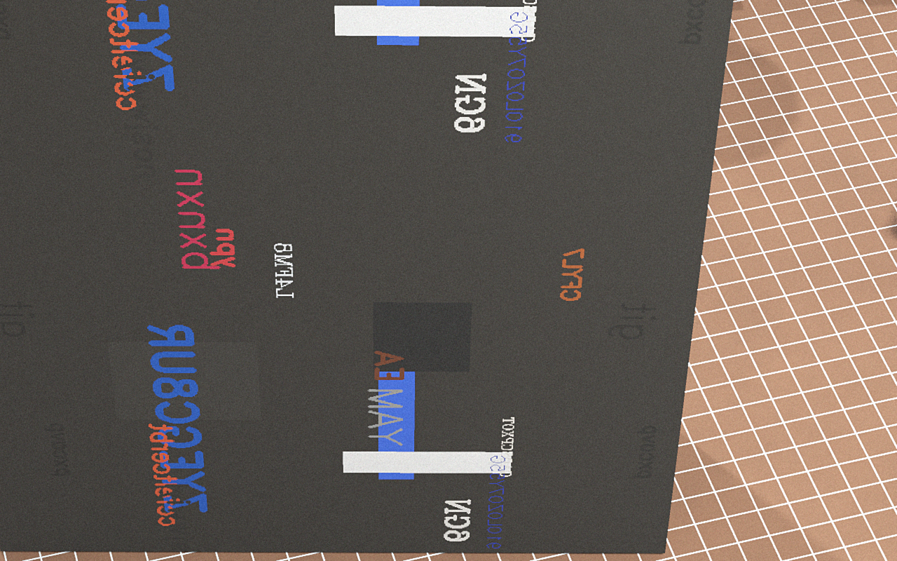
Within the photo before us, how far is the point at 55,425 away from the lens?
80.2 cm

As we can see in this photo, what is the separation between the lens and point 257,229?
0.742 metres

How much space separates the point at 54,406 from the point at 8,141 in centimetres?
10.9

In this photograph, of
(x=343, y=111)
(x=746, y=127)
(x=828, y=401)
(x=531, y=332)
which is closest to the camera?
(x=343, y=111)

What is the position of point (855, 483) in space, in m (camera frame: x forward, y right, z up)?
(0.873, 0.132, -0.066)

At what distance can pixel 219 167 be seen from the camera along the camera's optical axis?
2.377 feet

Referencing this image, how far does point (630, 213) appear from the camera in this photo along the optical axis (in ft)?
2.424

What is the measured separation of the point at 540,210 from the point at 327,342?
8.1 cm

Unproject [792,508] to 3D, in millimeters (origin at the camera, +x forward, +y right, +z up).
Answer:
(865, 111, -73)

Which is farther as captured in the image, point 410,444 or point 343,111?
point 410,444

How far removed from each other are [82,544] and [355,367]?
4.78 inches

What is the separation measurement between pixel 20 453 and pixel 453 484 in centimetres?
13.2

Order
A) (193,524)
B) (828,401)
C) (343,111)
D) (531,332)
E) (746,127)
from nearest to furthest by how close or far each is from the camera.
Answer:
1. (343,111)
2. (531,332)
3. (193,524)
4. (828,401)
5. (746,127)

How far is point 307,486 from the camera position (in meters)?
0.825

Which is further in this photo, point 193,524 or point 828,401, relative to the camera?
point 828,401

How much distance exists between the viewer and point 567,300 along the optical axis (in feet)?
2.508

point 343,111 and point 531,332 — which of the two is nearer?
point 343,111

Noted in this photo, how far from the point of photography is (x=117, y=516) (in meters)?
0.835

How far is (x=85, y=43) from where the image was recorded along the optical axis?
0.691 m

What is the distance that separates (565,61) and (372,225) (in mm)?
79

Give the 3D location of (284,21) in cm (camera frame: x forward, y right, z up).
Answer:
(68.7, -4.2, 6.6)

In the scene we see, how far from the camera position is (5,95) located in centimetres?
70.4

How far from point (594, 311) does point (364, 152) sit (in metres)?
0.091
